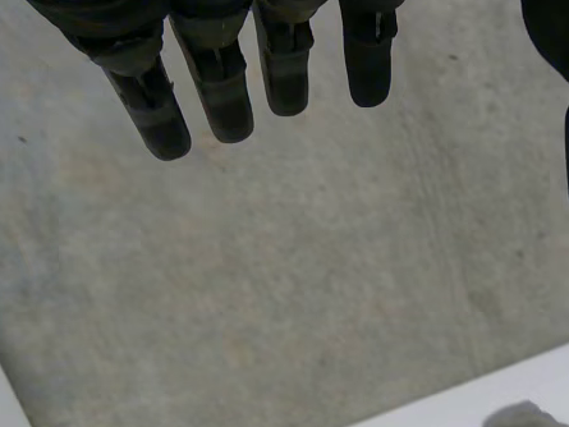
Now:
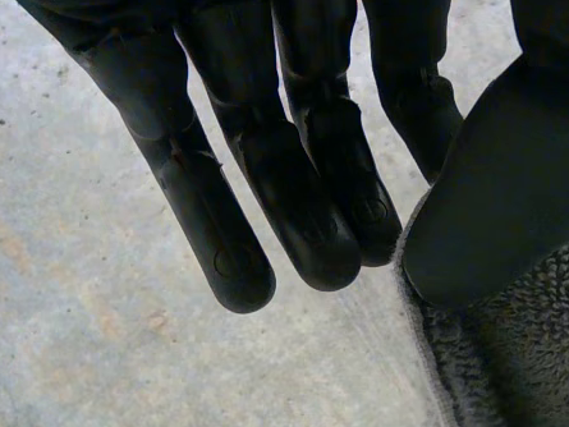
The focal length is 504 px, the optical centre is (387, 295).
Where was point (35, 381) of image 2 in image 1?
[62, 170]
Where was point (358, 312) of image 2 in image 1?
[433, 198]
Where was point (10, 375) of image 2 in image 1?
[38, 155]
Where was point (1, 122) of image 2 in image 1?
out of view
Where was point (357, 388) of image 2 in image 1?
[408, 282]
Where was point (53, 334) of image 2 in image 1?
[90, 122]
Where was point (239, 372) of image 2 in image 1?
[285, 227]
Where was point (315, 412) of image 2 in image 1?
[355, 295]
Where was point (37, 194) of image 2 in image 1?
out of view
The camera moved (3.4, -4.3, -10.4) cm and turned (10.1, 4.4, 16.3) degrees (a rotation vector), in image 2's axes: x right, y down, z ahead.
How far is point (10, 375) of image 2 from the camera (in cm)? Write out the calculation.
Same point in image 1: (38, 155)
Lens distortion: small
Corrected for the turn = (38, 155) rotated by (-10.1, -4.4, -16.3) degrees = (-30, 353)
Disparity in x = -30 - 10 = -40 px
Pixels from centre = -30 - 387 = -417 px
Depth = (focal length * move right - pixels from centre * move ahead) / disparity = (504 * 3.4 - (-417) * (-10.4)) / (-40) = (1713.6 - 4336.8) / (-40) = -2623.2 / (-40) = 65.6 cm
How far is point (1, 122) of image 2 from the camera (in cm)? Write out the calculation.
Same point in image 1: out of view, so can't triangulate
Depth by eye ~ 66.9 cm
